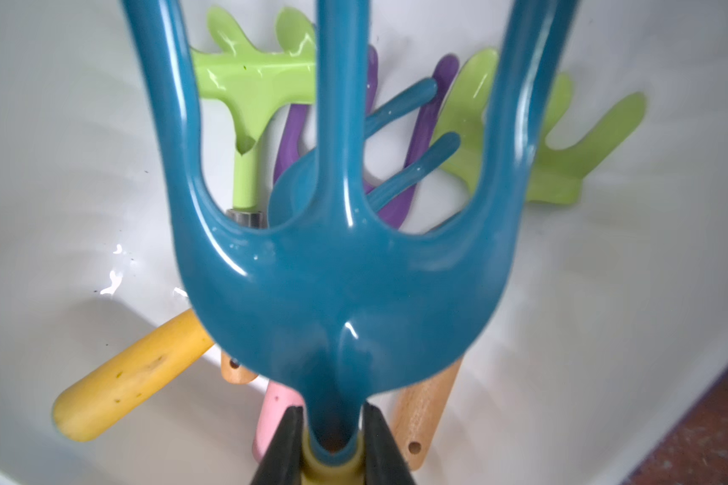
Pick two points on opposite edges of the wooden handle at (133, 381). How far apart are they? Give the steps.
Physical size ≈ 2.3 cm
Endpoints: (115, 356), (145, 399)
Apparent size = √((145 − 115)² + (399 − 356)²) = 52 px
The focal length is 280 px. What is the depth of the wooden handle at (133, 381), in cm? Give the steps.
Distance from the camera = focal length × physical size ÷ apparent size = 280 × 2.3 ÷ 52 = 12.4 cm
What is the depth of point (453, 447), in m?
0.142
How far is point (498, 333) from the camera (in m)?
0.147
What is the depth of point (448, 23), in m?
0.132
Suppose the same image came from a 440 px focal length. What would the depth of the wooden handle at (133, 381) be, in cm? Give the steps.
Distance from the camera = focal length × physical size ÷ apparent size = 440 × 2.3 ÷ 52 = 19.5 cm
